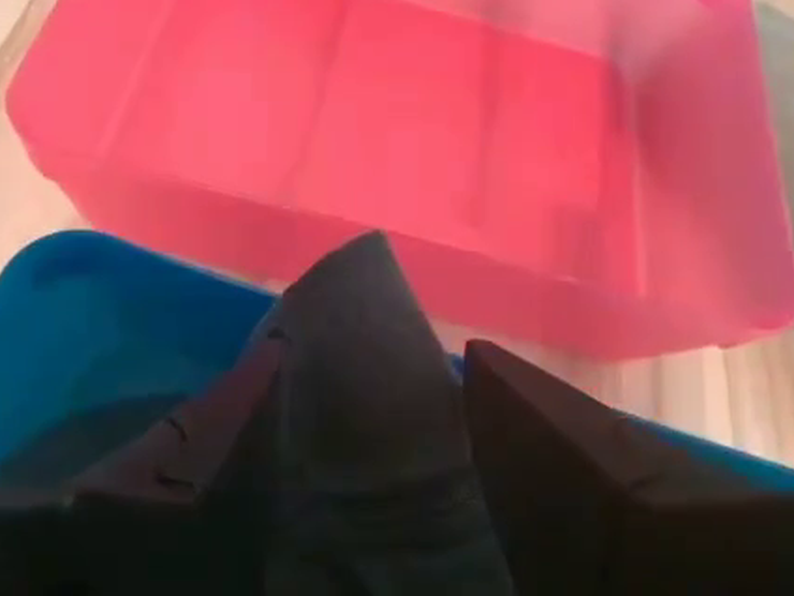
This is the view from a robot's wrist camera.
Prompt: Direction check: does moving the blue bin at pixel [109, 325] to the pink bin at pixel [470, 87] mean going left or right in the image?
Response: Right

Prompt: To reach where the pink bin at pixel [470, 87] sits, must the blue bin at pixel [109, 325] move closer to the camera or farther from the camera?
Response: Farther

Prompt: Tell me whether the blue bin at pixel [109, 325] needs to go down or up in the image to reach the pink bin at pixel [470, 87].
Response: Up

